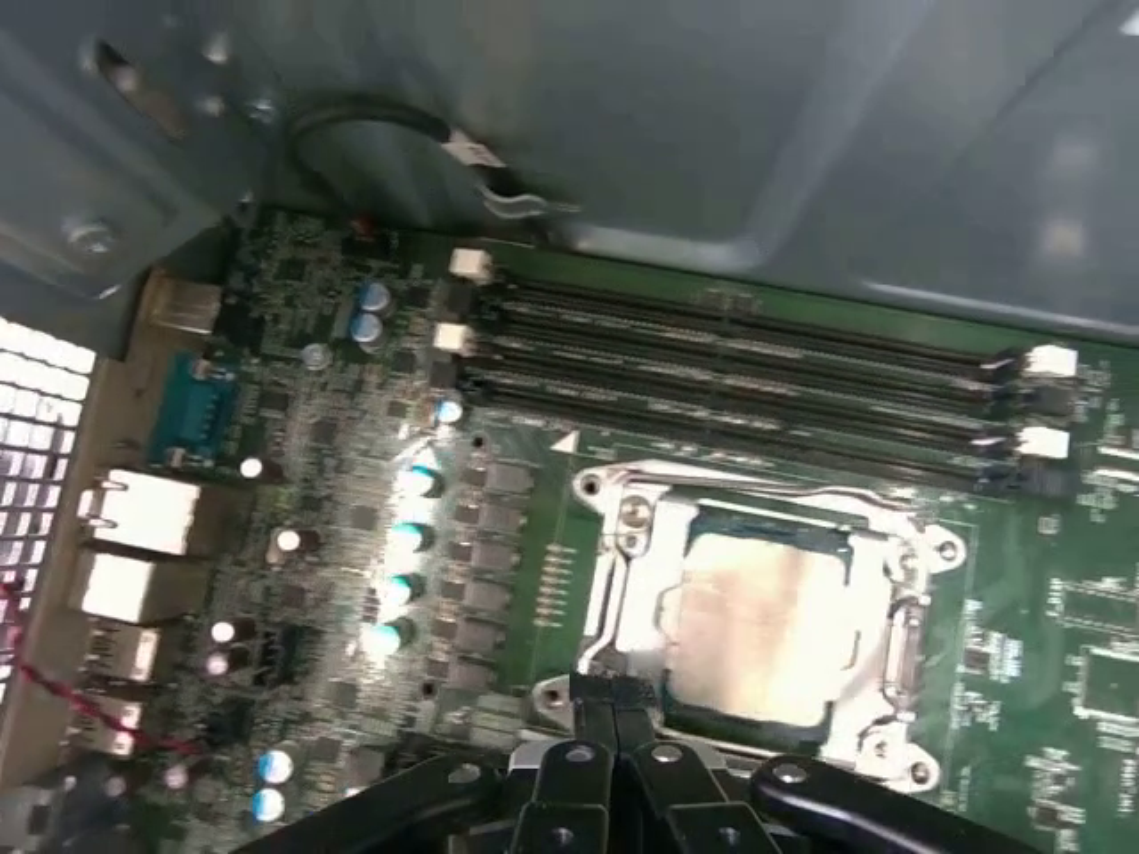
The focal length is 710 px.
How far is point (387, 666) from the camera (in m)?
0.187
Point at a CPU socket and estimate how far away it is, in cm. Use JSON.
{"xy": [766, 600], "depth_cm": 17.8}
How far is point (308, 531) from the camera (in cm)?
18.7
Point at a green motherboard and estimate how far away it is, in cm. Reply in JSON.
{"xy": [440, 596], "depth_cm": 18.9}
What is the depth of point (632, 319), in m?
0.195
